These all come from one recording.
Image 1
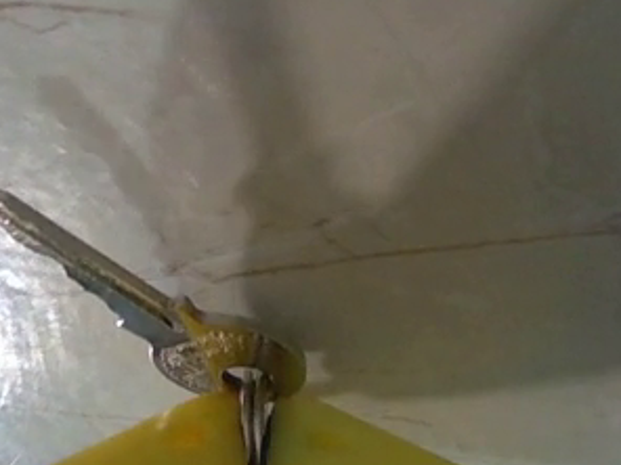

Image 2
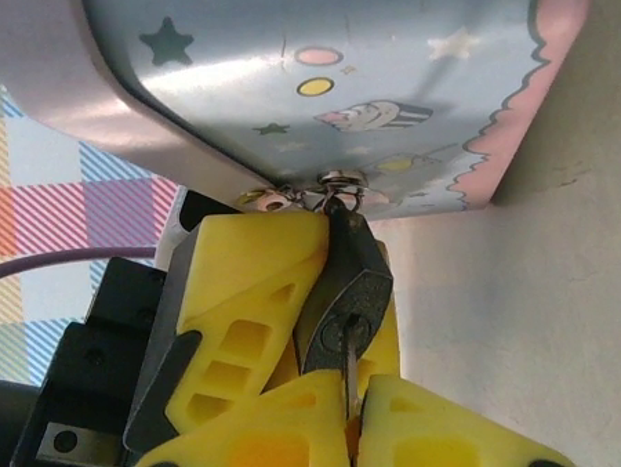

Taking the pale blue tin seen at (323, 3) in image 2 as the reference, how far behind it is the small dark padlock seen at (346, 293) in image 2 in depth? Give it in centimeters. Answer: 4.7 centimetres.
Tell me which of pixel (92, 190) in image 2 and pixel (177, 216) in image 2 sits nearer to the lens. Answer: Pixel (177, 216) in image 2.
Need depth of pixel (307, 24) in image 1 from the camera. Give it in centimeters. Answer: 6.1 centimetres.
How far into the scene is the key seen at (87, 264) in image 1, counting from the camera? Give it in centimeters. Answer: 8.9 centimetres.
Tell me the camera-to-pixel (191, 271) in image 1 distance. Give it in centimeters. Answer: 8.6 centimetres.
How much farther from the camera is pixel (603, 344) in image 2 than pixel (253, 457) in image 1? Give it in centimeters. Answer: 6.1 centimetres.
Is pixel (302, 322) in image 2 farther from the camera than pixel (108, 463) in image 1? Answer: Yes.
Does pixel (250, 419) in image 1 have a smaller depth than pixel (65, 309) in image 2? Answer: Yes.
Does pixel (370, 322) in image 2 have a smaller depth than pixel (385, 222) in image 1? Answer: No.
